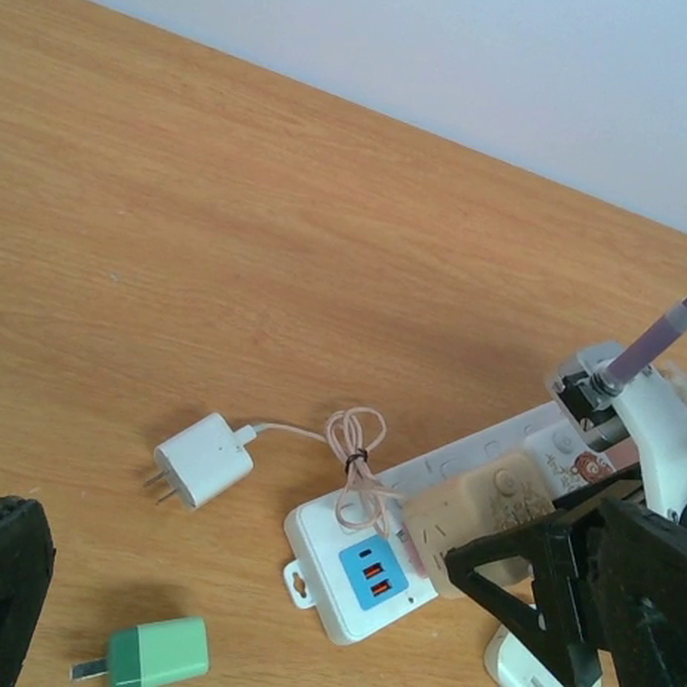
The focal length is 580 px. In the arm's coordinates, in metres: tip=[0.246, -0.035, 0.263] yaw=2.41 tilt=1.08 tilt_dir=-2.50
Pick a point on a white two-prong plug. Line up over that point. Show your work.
White two-prong plug: at (203, 461)
Spot straight below the gripper: (152, 647)
Offset right in the picture ≈ 0.015 m
Offset up in the picture ≈ 0.098 m
Picture right, in the arm's axes = (cos(yaw), sin(yaw)) = (cos(2.41), sin(2.41)) = (-0.744, 0.668)
Picture up, in the arm's axes = (-sin(yaw), cos(yaw)) = (-0.668, -0.744)
Move = offset right × picture right + offset up × picture up = 0.015 × (-0.744, 0.668) + 0.098 × (-0.668, -0.744) = (-0.077, -0.063) m
New position = tip + move = (0.246, -0.035) + (-0.077, -0.063) = (0.169, -0.098) m
Distance to move = √((-0.077)² + (-0.063)²) = 0.099 m
Lined up before moving (within 0.02 m)? 0.099 ≥ 0.02, so no
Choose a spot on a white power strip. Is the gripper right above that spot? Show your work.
White power strip: at (324, 575)
Spot straight below the gripper: (152, 647)
Offset right in the picture ≈ 0.090 m
Offset up in the picture ≈ 0.042 m
Picture right, in the arm's axes = (cos(yaw), sin(yaw)) = (cos(2.41), sin(2.41)) = (-0.744, 0.668)
Picture up, in the arm's axes = (-sin(yaw), cos(yaw)) = (-0.668, -0.744)
Move = offset right × picture right + offset up × picture up = 0.090 × (-0.744, 0.668) + 0.042 × (-0.668, -0.744) = (-0.095, 0.029) m
New position = tip + move = (0.246, -0.035) + (-0.095, 0.029) = (0.151, -0.006) m
Distance to move = √((-0.095)² + 0.029²) = 0.099 m
Lined up (within 0.02 m)? 0.099 ≥ 0.02, so no
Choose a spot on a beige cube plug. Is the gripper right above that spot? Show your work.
Beige cube plug: at (486, 501)
Spot straight below the gripper: (152, 647)
Offset right in the picture ≈ 0.147 m
Offset up in the picture ≈ 0.068 m
Picture right, in the arm's axes = (cos(yaw), sin(yaw)) = (cos(2.41), sin(2.41)) = (-0.744, 0.668)
Picture up, in the arm's axes = (-sin(yaw), cos(yaw)) = (-0.668, -0.744)
Move = offset right × picture right + offset up × picture up = 0.147 × (-0.744, 0.668) + 0.068 × (-0.668, -0.744) = (-0.155, 0.048) m
New position = tip + move = (0.246, -0.035) + (-0.155, 0.048) = (0.091, 0.013) m
Distance to move = √((-0.155)² + 0.048²) = 0.162 m
Lined up (within 0.02 m)? 0.162 ≥ 0.02, so no
